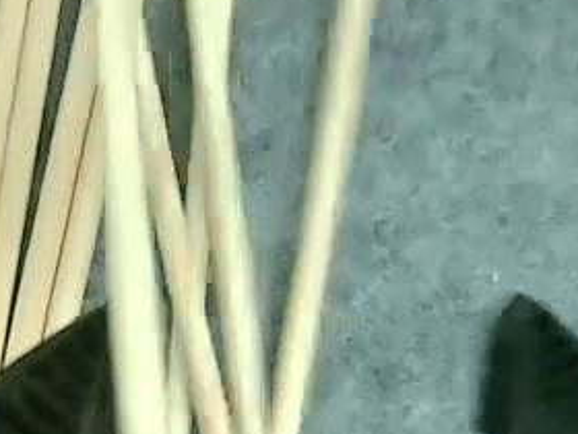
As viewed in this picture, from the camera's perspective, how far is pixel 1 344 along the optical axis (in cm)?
16.3

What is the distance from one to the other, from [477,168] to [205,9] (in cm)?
6.2

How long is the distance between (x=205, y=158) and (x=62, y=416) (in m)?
0.079

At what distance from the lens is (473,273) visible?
0.604ft

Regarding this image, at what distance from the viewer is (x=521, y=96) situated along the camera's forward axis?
0.615 ft

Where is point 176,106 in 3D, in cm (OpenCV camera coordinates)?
(-2.1, -2.1, 17.6)

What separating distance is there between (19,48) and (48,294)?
45 mm

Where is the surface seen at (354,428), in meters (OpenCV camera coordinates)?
(0.012, 0.039, 0.179)

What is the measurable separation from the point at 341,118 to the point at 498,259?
0.041 metres

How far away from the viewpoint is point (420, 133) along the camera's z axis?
0.602 ft

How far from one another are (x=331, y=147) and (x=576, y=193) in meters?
0.050

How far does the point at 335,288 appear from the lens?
0.586 ft

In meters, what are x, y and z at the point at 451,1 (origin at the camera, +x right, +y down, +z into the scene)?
(0.032, -0.043, 0.186)

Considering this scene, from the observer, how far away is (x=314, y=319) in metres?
0.174

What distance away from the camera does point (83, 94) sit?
0.166m

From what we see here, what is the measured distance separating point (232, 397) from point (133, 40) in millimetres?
68

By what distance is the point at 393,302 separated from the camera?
0.594ft

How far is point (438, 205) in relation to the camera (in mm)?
183
